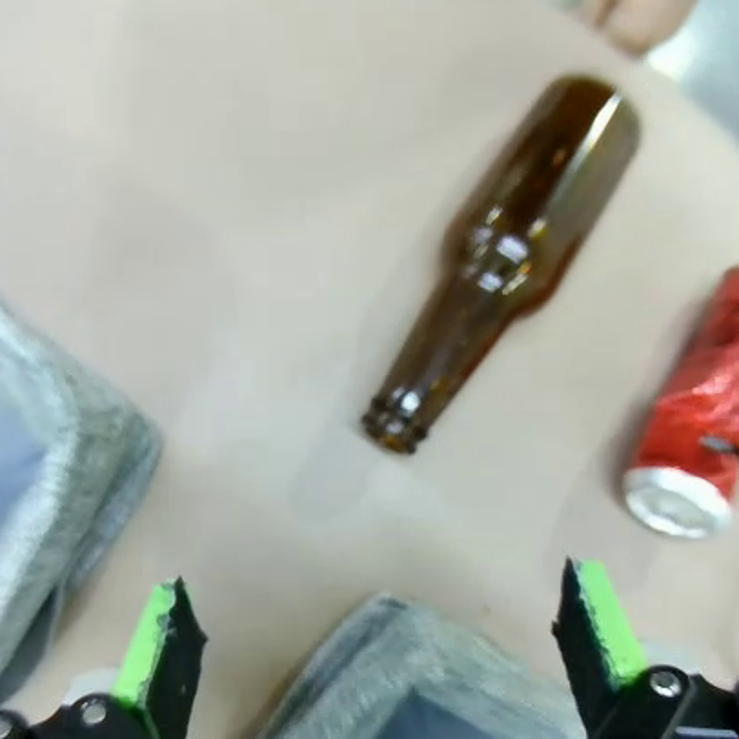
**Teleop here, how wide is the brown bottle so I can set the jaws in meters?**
0.045 m.

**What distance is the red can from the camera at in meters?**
0.259 m.

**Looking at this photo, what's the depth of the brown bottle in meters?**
0.251 m.

